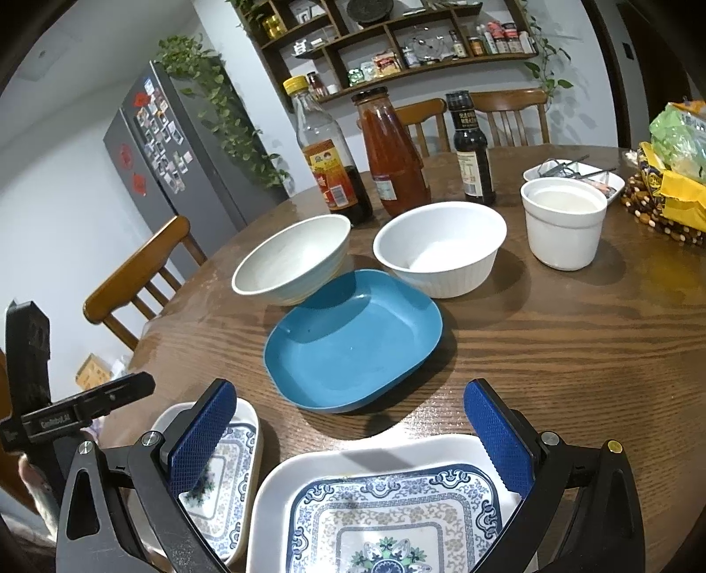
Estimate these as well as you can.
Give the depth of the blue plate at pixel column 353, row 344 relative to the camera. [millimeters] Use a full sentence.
Looking through the camera, the blue plate at pixel column 353, row 344 is about 221 millimeters away.
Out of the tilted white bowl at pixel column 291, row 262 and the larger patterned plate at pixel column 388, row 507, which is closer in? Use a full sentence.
Of the tilted white bowl at pixel column 291, row 262 and the larger patterned plate at pixel column 388, row 507, nearest the camera position is the larger patterned plate.
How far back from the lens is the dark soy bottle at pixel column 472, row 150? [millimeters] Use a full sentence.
In camera coordinates, the dark soy bottle at pixel column 472, row 150 has a depth of 271 millimeters.
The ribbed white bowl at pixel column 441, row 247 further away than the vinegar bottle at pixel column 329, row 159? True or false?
false
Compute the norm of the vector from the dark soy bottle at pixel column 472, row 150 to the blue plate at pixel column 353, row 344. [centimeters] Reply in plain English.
Straight-line distance, the dark soy bottle at pixel column 472, row 150 to the blue plate at pixel column 353, row 344: 26.8 centimeters.
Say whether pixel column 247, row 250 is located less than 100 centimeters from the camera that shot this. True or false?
true
